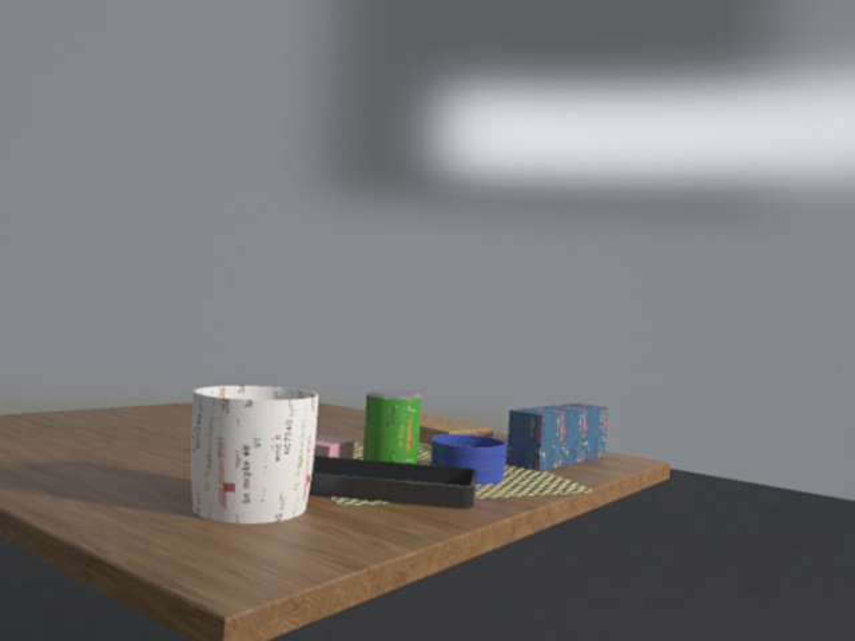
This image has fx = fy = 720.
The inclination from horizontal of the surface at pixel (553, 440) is 90 degrees.
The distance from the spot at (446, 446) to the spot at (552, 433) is 19.9 cm.
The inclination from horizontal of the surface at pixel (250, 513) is 83 degrees.
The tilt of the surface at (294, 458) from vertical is 3 degrees.
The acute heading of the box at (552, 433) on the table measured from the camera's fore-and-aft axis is 41 degrees.
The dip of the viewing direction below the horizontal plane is 0 degrees.
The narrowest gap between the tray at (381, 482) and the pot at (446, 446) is 1.4 cm.
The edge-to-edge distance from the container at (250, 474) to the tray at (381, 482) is 0.9 cm.
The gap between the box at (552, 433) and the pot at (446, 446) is 6.2 cm.
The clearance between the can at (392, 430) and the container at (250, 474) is 14.2 cm.
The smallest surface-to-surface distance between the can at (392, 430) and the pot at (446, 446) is 1.8 cm.
